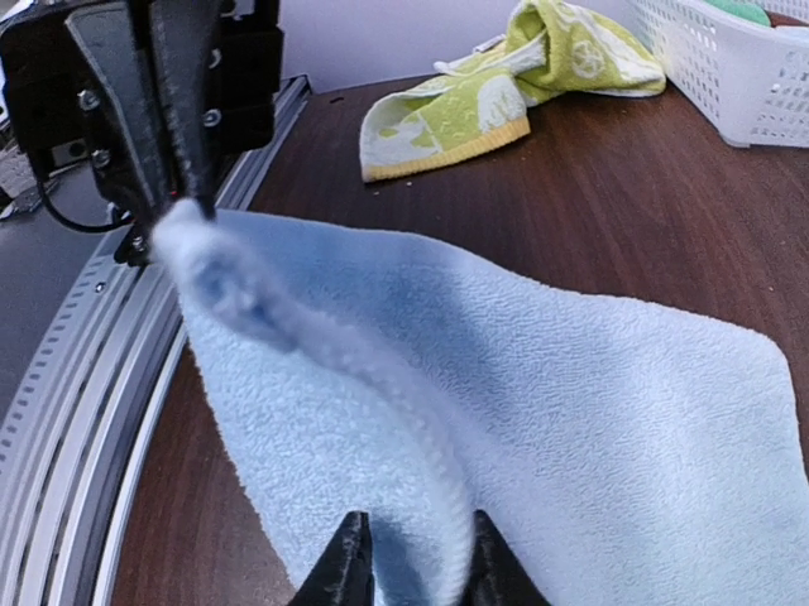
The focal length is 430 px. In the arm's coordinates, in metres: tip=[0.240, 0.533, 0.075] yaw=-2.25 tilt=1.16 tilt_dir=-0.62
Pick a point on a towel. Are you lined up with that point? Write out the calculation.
Towel: at (558, 49)
Spot straight below the gripper: (417, 529)
Offset right in the image: about 0.110 m
Offset up in the image: about 0.287 m
Image right, in the arm's axes = (cos(yaw), sin(yaw)) = (cos(-2.25), sin(-2.25)) = (-0.628, -0.778)
Image up, in the arm's axes = (-sin(yaw), cos(yaw)) = (0.778, -0.628)
Move = offset right * image right + offset up * image up = 0.110 * (-0.628, -0.778) + 0.287 * (0.778, -0.628) = (0.154, -0.266) m
Goal = tip + move = (0.240, 0.533) + (0.154, -0.266) = (0.394, 0.267) m
Distance to move = sqrt(0.154^2 + (-0.266)^2) = 0.307 m
Lined up (within 0.02 m)? 0.307 >= 0.02, so no
